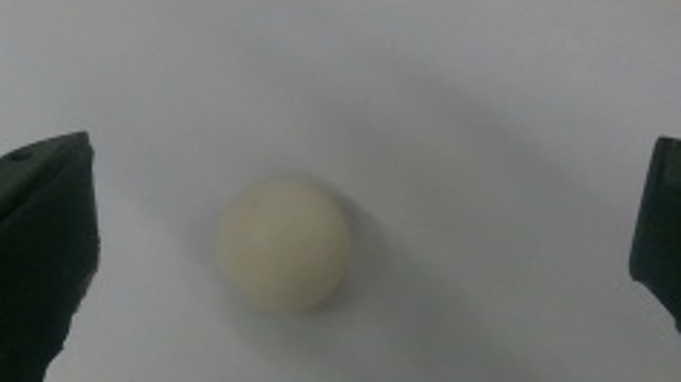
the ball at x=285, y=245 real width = 0.040 m
